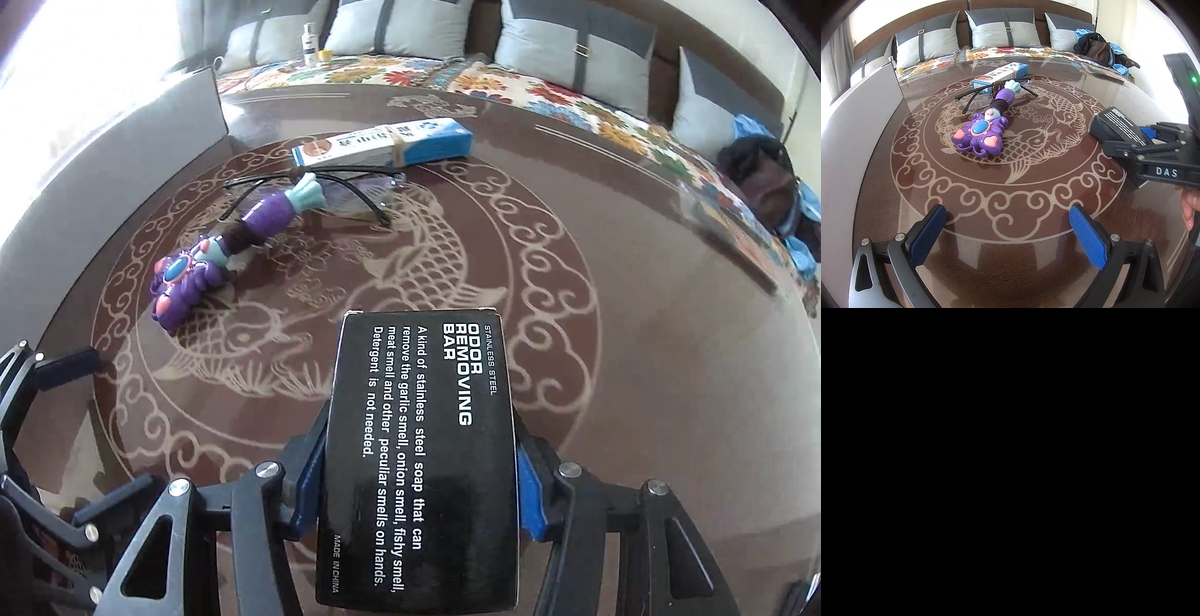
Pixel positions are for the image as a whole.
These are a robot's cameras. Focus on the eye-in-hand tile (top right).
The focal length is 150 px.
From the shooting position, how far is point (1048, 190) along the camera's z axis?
0.125 m

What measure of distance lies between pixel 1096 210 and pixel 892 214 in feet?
0.647

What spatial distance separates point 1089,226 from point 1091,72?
19.54 inches

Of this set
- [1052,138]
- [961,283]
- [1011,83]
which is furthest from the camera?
[1011,83]

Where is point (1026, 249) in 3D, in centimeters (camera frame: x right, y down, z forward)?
(1.5, 6.4, 9.6)

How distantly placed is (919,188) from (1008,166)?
0.092m

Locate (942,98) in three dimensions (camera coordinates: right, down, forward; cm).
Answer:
(-11.6, -11.9, 22.7)

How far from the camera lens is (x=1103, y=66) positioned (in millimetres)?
766

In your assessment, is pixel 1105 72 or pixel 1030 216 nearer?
pixel 1030 216

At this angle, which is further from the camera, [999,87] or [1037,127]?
[999,87]

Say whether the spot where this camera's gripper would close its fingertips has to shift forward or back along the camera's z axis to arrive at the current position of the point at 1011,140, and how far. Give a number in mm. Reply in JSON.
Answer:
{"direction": "forward", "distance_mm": 31}

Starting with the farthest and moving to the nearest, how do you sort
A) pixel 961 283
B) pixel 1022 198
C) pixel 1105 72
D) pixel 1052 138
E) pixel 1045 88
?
pixel 1105 72 > pixel 1045 88 > pixel 1052 138 > pixel 1022 198 > pixel 961 283

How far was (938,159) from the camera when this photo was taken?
0.479 ft

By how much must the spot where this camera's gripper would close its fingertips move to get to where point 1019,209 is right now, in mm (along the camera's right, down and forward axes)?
(10, 2, -15)

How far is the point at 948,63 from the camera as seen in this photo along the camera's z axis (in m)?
0.625

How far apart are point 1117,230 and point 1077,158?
0.290ft

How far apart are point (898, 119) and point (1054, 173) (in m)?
0.264

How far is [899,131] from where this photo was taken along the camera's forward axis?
0.585ft

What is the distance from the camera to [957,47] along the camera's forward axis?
79.8 cm

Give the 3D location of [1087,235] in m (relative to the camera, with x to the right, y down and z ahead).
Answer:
(0.052, 0.046, 0.076)

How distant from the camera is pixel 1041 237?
0.332 ft

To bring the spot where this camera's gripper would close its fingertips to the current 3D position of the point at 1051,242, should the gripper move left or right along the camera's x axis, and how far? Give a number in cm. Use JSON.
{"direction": "right", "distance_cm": 3.5}

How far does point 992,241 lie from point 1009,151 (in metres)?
0.089

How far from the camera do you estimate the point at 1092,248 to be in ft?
0.214

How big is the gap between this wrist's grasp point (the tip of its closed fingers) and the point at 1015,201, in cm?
1.3

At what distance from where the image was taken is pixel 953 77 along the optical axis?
0.293 metres
